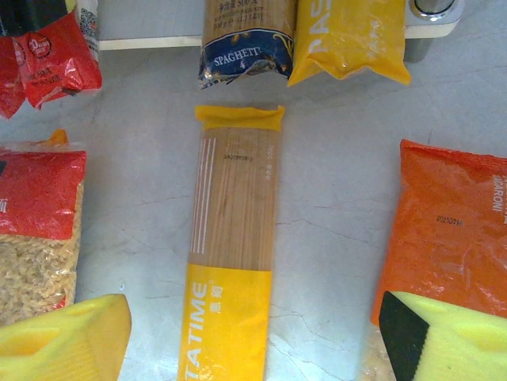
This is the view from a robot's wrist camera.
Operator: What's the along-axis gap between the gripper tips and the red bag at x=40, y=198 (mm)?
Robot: About 189 millimetres.
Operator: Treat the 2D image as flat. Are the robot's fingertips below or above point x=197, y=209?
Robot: Below.
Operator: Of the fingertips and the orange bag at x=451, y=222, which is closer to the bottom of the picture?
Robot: The fingertips.
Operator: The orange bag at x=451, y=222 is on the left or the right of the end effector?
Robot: Right.
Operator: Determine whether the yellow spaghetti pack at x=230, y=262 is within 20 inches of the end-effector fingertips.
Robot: Yes.
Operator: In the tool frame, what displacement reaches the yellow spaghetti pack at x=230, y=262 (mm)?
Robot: 19 millimetres left / 107 millimetres down / 154 millimetres forward.
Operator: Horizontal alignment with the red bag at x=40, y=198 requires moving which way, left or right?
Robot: Left.
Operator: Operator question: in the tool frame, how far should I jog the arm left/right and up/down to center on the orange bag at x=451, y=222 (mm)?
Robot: 141 millimetres right / 44 millimetres down.
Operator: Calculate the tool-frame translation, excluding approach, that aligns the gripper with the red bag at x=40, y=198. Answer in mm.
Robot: 200 millimetres left / 62 millimetres down.
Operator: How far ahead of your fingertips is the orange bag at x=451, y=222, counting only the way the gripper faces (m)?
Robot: About 0.120 metres.
